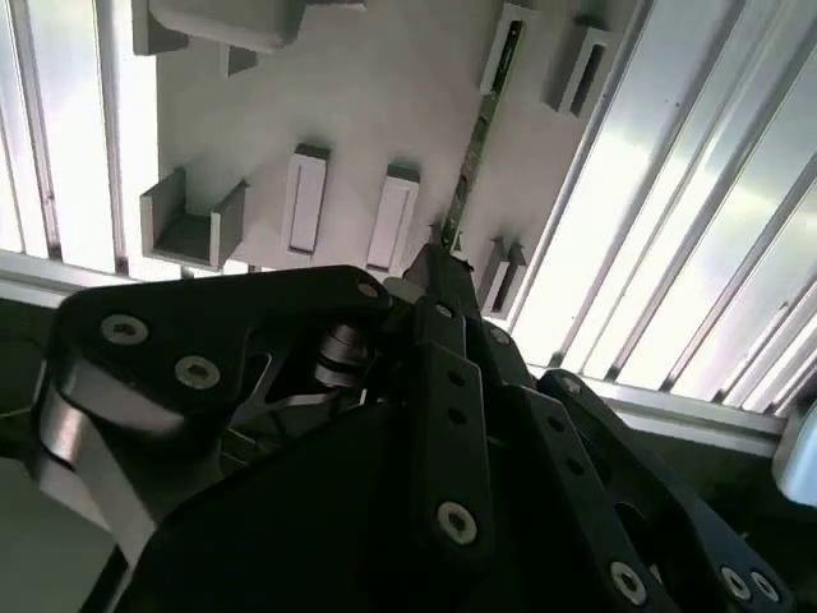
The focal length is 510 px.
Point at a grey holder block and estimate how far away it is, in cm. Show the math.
Pixel: (202, 242)
Edge pixels: (141, 208), (241, 228)
Size in the image = √((241 - 141)² + (228 - 208)²) = 102 px
Real size ≈ 4.8 cm
Distance from the camera = focal length × real size / size in the image = 510 × 4.8 / 102 = 24.0 cm
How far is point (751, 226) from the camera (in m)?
0.277
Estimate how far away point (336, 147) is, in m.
0.255
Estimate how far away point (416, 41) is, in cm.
22.8
